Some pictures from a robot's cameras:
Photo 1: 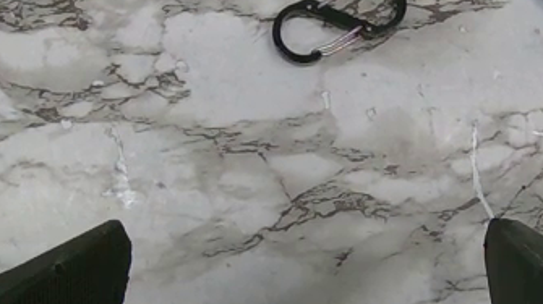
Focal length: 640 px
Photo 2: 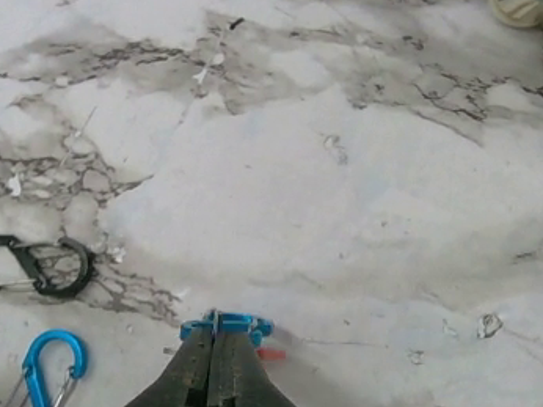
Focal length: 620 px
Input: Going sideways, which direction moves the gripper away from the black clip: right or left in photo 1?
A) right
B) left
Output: B
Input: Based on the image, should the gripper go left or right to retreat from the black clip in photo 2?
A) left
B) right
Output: B
